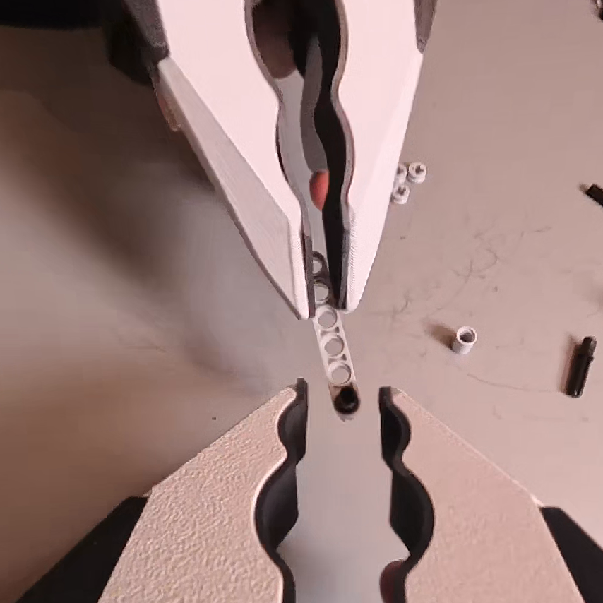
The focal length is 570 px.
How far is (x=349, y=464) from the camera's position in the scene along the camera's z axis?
0.181 metres

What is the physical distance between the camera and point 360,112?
0.152 m

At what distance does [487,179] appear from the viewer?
0.249m

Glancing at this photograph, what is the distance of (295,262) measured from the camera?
0.491ft

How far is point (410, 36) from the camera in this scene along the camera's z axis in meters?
0.157

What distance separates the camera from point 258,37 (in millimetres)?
209

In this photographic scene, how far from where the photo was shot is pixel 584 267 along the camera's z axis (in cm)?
22.6

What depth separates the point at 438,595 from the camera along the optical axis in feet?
0.226
